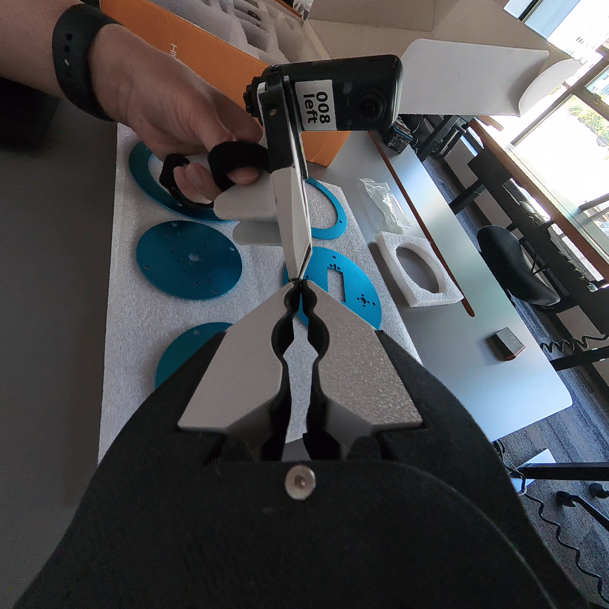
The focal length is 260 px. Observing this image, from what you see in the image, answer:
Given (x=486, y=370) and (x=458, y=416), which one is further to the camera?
(x=486, y=370)

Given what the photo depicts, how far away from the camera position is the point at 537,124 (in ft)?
9.173

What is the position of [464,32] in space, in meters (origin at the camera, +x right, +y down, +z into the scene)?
(0.315, -0.537, 0.504)

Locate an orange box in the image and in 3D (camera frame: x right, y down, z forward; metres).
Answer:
[210,56], at (-0.096, -0.254, 0.262)

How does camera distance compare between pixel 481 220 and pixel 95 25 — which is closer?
pixel 95 25

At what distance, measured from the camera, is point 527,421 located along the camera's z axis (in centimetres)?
32.4

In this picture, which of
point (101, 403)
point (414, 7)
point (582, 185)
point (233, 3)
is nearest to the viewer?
point (101, 403)

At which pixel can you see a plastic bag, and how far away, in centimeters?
(384, 204), 43.0 centimeters

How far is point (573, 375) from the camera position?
2107 millimetres

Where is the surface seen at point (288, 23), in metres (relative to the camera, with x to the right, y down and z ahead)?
(-0.028, -0.507, 0.460)

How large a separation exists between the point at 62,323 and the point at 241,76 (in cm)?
30.3

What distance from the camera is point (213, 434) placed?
63 millimetres

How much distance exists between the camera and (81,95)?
185 millimetres

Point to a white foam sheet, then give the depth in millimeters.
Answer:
(138, 316), 171 millimeters

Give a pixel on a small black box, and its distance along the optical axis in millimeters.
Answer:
(505,342), 378 millimeters

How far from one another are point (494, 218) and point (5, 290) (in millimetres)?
3768

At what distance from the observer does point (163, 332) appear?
0.174m

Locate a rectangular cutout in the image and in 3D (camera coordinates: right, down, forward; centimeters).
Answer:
[337, 282], at (3.7, -2.5, 28.2)

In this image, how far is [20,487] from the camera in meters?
0.116

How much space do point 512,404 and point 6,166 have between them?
549mm

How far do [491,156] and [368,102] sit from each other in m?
1.394

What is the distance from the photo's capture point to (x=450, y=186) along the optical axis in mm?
3137

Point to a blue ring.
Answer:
(332, 214)
